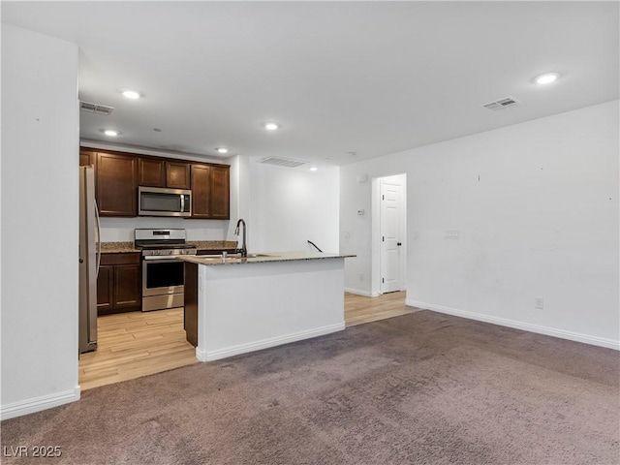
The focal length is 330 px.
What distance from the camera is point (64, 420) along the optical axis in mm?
2051

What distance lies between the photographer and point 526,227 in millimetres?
3951

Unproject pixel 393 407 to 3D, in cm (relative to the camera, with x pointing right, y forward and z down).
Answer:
(56, 222, 117)

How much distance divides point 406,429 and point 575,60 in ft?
9.60

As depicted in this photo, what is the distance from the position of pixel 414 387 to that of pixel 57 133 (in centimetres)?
309

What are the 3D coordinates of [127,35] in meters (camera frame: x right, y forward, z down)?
(-1.22, 2.22, -1.31)

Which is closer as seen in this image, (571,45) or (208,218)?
(571,45)

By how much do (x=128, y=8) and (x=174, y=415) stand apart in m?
2.50

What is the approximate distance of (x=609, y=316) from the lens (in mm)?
3369

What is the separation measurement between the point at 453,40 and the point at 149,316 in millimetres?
4655

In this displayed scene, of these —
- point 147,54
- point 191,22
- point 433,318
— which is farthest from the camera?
point 433,318

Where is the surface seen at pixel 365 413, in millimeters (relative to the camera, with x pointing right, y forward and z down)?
(361, 2154, 1170)

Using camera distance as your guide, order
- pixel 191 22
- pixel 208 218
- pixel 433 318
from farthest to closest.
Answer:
1. pixel 208 218
2. pixel 433 318
3. pixel 191 22

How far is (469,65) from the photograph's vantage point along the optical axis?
261cm

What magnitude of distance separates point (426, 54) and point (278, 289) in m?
2.47

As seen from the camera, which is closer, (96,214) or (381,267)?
(96,214)

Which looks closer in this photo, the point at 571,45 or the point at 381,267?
the point at 571,45

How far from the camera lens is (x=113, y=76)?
110 inches

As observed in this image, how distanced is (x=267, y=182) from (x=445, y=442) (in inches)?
213

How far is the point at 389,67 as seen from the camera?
2637 millimetres

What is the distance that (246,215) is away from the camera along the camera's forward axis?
581 cm

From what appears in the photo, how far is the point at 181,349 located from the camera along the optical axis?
3.33 metres

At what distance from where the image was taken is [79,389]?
2.34 m
